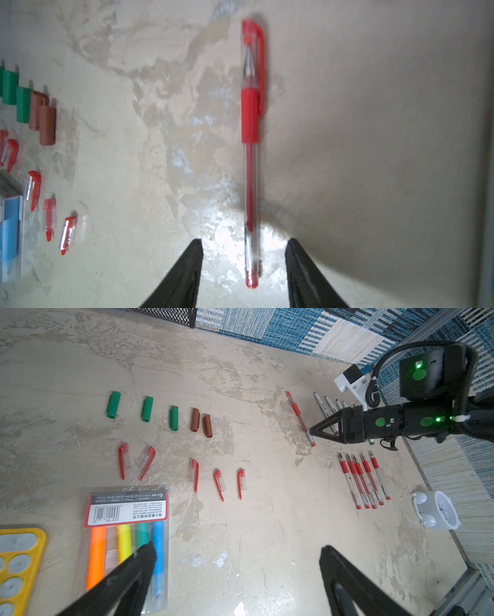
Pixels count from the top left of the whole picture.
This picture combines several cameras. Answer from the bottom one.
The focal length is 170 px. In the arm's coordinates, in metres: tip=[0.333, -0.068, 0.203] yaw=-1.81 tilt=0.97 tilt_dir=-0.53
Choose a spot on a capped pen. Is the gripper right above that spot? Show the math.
Capped pen: at (300, 419)
Spot straight below the gripper: (190, 549)
Offset right in the image ≈ 0.238 m
Offset up in the image ≈ 0.273 m
Image right, in the arm's axes = (cos(yaw), sin(yaw)) = (cos(-1.81), sin(-1.81)) = (-0.237, -0.972)
Image up, in the arm's axes = (-sin(yaw), cos(yaw)) = (0.972, -0.237)
Move = offset right · image right + offset up · image up = 0.238 · (-0.237, -0.972) + 0.273 · (0.972, -0.237) = (0.209, -0.296) m
Target = tip + move = (0.333, -0.068) + (0.209, -0.296) = (0.542, -0.364) m
Length of the move = √(0.209² + (-0.296)²) = 0.362 m
Lined up (within 0.02 m)? 0.362 ≥ 0.02, so no
